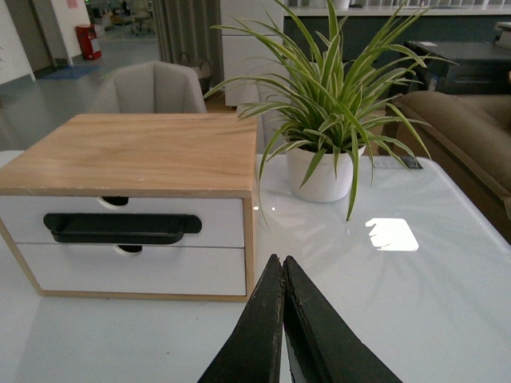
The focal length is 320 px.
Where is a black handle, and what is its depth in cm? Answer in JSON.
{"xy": [69, 227], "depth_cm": 40.0}
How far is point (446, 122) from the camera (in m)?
1.311
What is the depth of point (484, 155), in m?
1.082
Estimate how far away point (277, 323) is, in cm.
7.0
